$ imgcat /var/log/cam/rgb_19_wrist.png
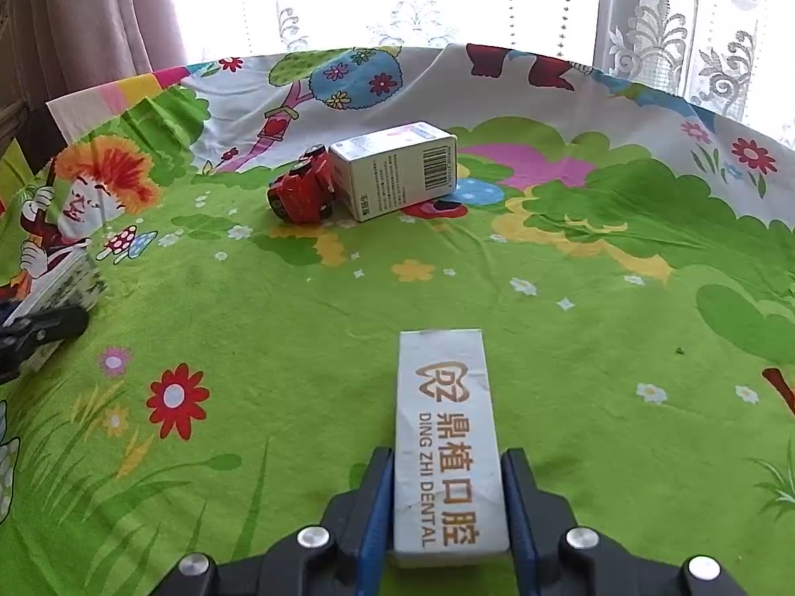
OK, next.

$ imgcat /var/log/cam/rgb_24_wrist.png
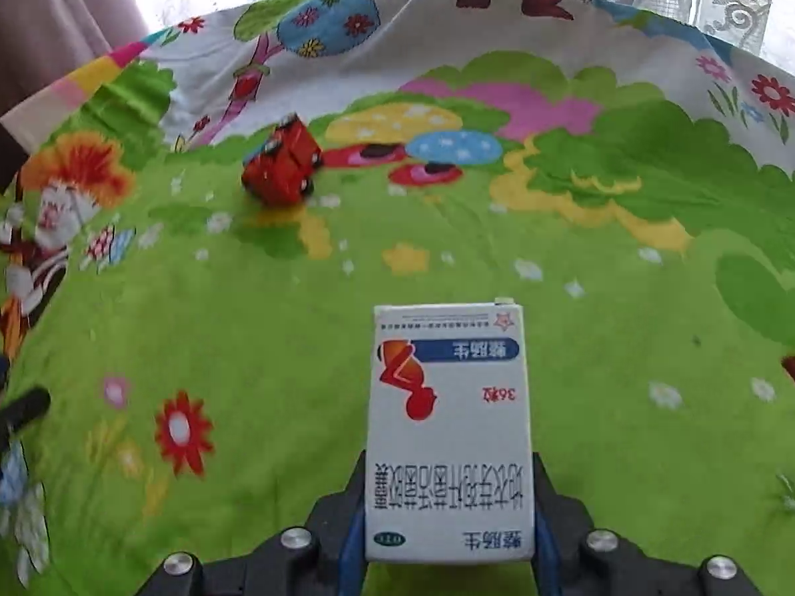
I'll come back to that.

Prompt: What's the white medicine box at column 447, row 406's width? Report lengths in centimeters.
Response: 3.7 cm

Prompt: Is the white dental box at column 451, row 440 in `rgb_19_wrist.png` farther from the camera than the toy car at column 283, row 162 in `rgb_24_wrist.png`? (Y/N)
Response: N

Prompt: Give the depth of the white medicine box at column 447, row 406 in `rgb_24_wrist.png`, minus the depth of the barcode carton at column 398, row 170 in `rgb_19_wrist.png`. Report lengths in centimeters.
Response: -12.3 cm

